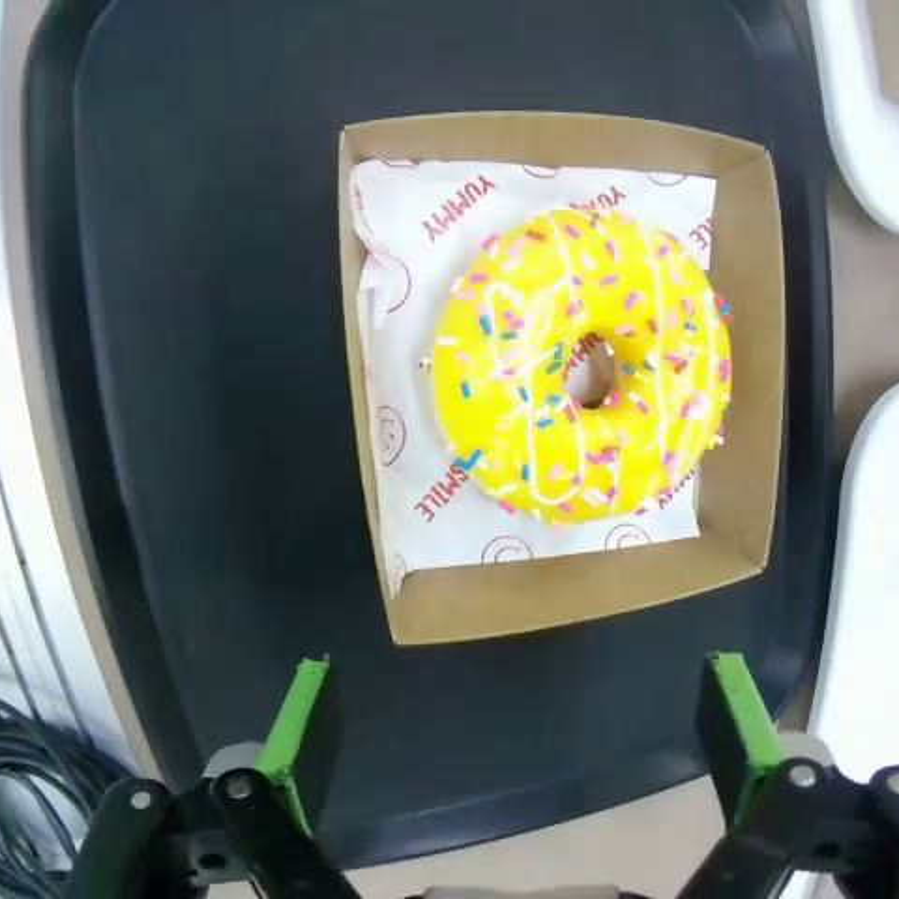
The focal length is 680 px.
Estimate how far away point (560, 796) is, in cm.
25.6
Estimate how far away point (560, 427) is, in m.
0.184
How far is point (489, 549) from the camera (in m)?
0.226
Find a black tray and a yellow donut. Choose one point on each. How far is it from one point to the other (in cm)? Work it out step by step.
Black tray: pixel (197, 117), depth ≈ 17.5 cm
Yellow donut: pixel (572, 276), depth ≈ 17.4 cm
Difference in the image plane ≈ 12.5 cm
Depth difference = 17.5 - 17.4 = 0.1 cm
Distance = √(difference in the image plane² + depth difference²) = √(12.5² + 0.1²) = 12.5 cm
